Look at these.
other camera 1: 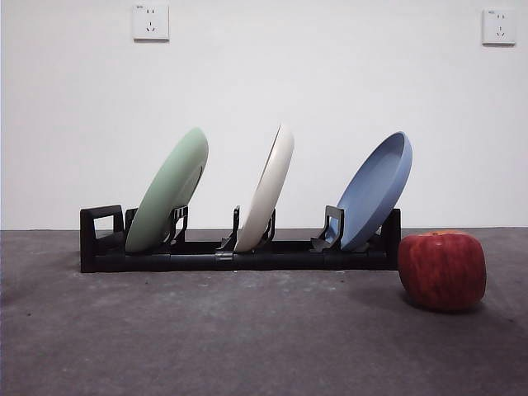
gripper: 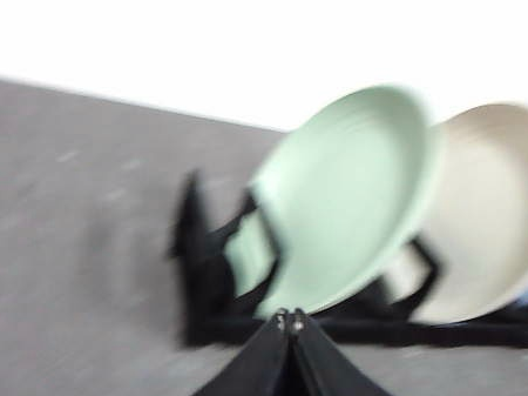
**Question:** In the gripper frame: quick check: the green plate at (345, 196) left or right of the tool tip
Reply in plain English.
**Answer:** Should be right.

